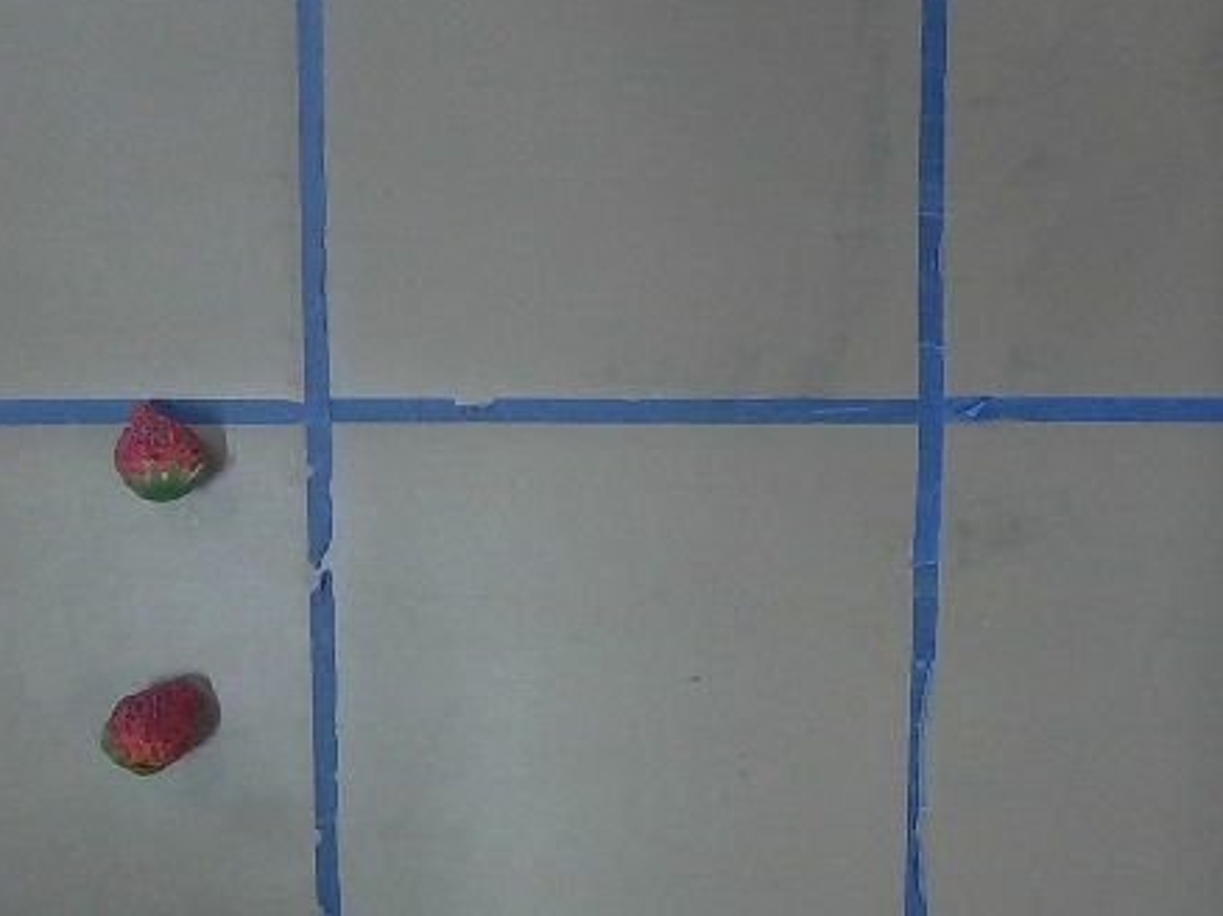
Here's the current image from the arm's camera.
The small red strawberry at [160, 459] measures 3.2 centimeters across.
